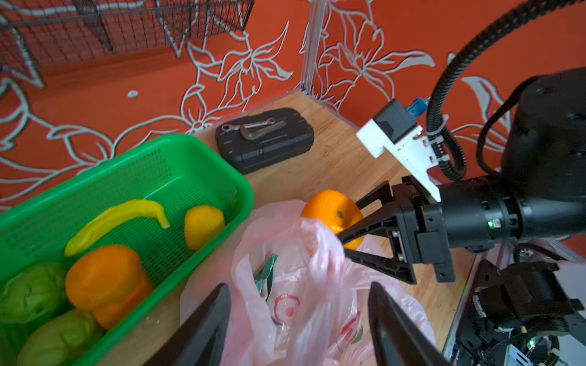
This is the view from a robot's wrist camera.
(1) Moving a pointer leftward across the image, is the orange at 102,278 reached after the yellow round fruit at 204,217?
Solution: yes
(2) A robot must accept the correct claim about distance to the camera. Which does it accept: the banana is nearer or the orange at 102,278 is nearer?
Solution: the orange is nearer
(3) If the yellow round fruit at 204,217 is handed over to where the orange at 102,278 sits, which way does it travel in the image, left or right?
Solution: left
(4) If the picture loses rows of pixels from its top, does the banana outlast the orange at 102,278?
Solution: no
